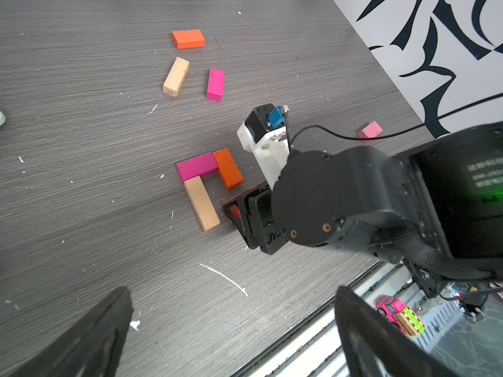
Vertically, in the tool's frame, how far is it from the tool tip's line to the loose tan block seen at (175, 76) (centimetres)? Use a full sentence.
=> In the end effector frame, the vertical misalignment between the approach axis and the loose tan block seen at (175, 76) is 7.5 cm up.
Vertically, in the tool's frame, how far is it from the tool tip's line to the loose magenta block seen at (215, 84) (centimetres)? Use a full sentence.
=> In the end effector frame, the vertical misalignment between the approach axis and the loose magenta block seen at (215, 84) is 6.2 cm up.
The distance from the gripper fingertips to the magenta corner block seen at (197, 165) is what (centimetres)? Use a full sentence.
=> The gap from the gripper tips to the magenta corner block seen at (197, 165) is around 24.7 cm.
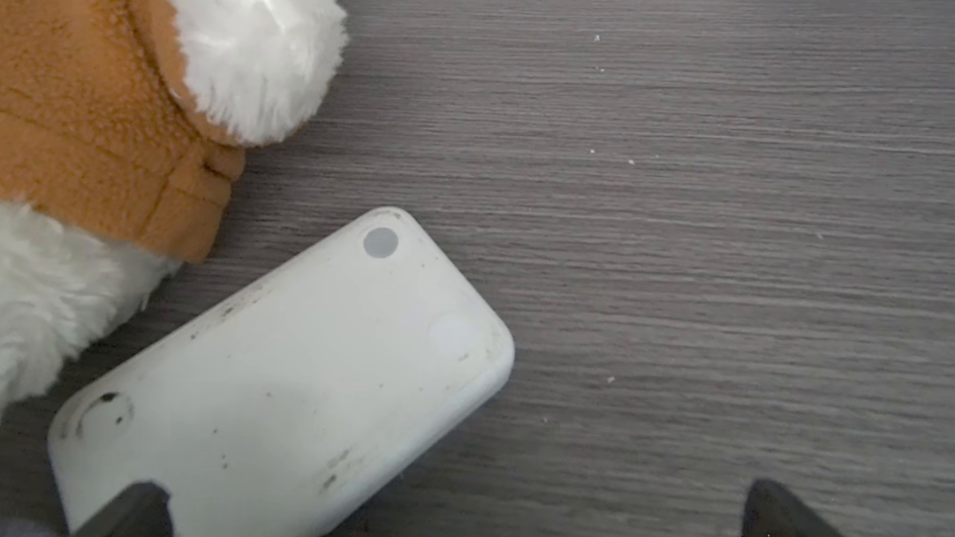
The distance from the gripper fingertips to the flat white case seen at (283, 391) is what (centimetres)? Use a full sentence.
=> The gap from the gripper tips to the flat white case seen at (283, 391) is around 6.8 cm.
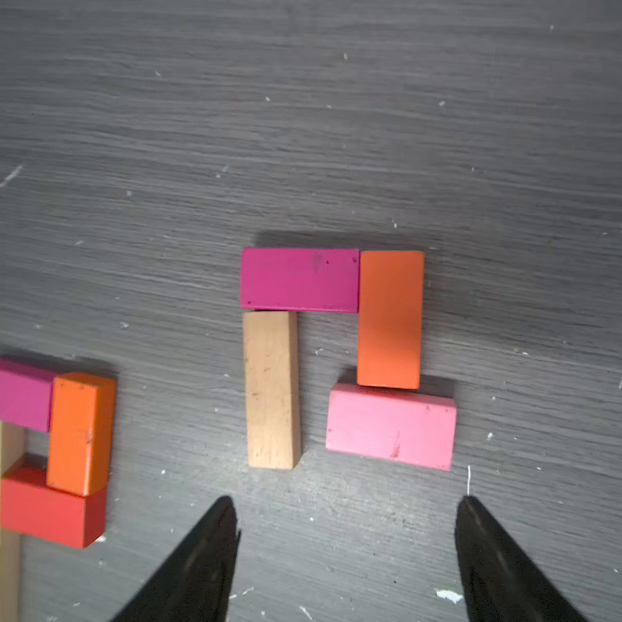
The distance from the gripper fingertips to the tan block seen at (273, 390) is what (centimetres)? Use a full sentence.
=> The gap from the gripper tips to the tan block seen at (273, 390) is around 8.9 cm.
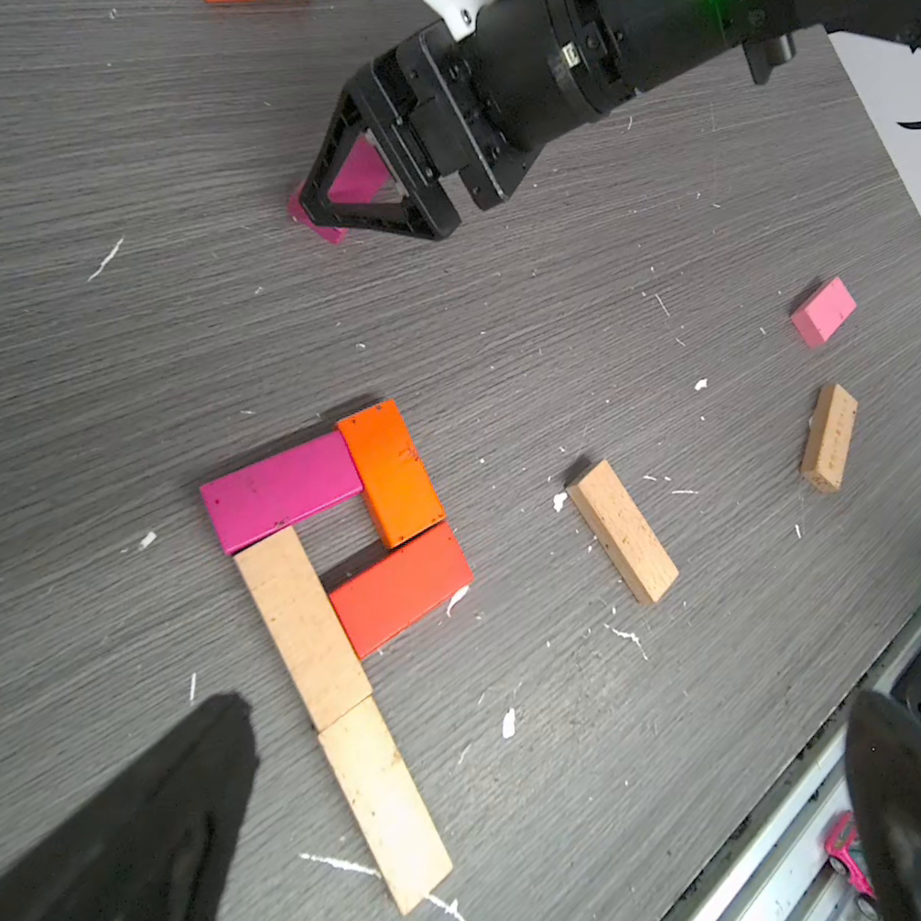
The distance from the gripper fingertips to the magenta bar seen at (282, 491) is what (centimetres)? Use a full sentence.
=> The gap from the gripper tips to the magenta bar seen at (282, 491) is around 19.9 cm.
